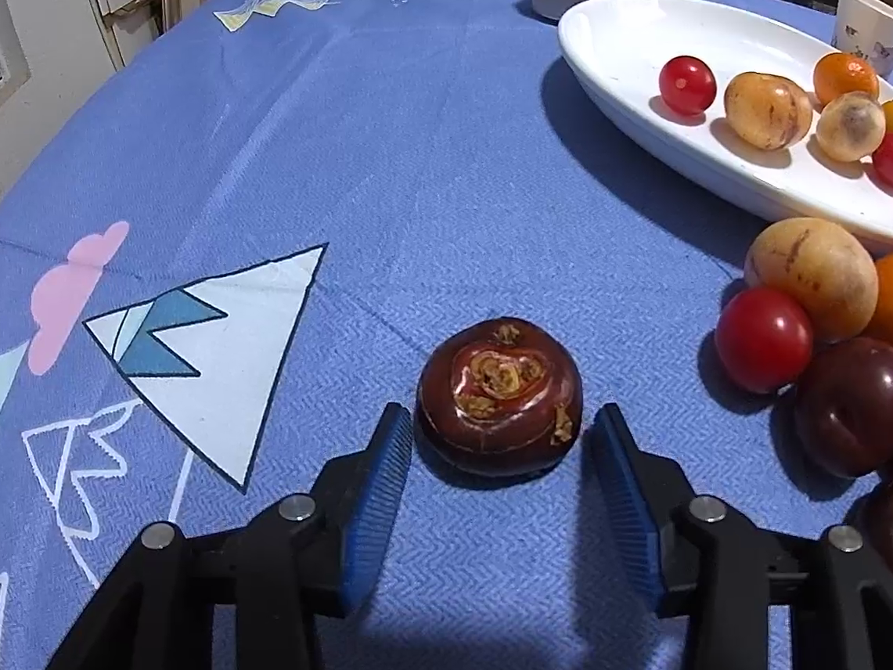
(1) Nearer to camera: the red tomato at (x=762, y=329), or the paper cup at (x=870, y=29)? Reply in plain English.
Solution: Of the red tomato at (x=762, y=329) and the paper cup at (x=870, y=29), the lower depth value goes to the red tomato.
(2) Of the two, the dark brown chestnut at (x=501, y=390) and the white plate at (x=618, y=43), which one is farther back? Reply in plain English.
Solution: Ranking the dark brown chestnut at (x=501, y=390) and the white plate at (x=618, y=43) by depth, the farther comes out as the white plate.
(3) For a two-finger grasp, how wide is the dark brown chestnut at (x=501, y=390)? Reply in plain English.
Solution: The true width of the dark brown chestnut at (x=501, y=390) is 4.0 centimetres.
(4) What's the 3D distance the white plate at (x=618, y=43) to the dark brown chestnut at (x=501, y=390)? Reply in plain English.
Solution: From the white plate at (x=618, y=43) to the dark brown chestnut at (x=501, y=390) it is 23.4 centimetres.
